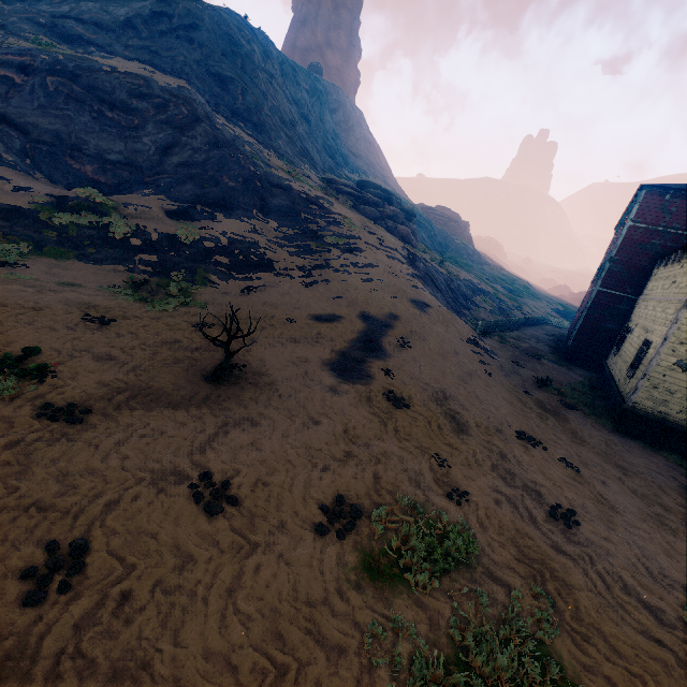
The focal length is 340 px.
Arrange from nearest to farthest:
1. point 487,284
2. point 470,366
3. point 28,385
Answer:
point 28,385 → point 470,366 → point 487,284

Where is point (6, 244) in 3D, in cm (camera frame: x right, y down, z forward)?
(-1251, -369, 1277)

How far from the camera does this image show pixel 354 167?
6072cm

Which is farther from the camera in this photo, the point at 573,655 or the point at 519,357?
the point at 519,357

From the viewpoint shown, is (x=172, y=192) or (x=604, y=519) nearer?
(x=604, y=519)

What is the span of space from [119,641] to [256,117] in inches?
1495

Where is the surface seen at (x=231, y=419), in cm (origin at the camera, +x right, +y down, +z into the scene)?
(-228, 154, 699)

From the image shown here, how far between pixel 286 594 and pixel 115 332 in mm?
8367

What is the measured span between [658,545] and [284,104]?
46444 millimetres

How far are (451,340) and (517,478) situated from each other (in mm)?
8018

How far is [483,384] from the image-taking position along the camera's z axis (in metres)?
12.5

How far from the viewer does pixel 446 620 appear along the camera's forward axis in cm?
425

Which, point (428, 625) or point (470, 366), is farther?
point (470, 366)

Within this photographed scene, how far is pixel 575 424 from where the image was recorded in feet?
39.9

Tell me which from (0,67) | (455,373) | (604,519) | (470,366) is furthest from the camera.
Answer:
(0,67)

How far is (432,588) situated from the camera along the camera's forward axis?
4617 mm

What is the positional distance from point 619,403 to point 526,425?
641cm

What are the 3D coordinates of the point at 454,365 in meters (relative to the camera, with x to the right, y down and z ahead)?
(4.21, 0.83, 13.02)

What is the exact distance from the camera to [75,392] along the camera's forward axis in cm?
652

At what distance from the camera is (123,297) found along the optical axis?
1202 cm

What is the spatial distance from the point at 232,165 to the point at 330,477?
22.2 metres

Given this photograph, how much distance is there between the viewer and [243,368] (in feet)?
30.5

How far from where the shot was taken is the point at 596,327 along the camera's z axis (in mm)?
22016
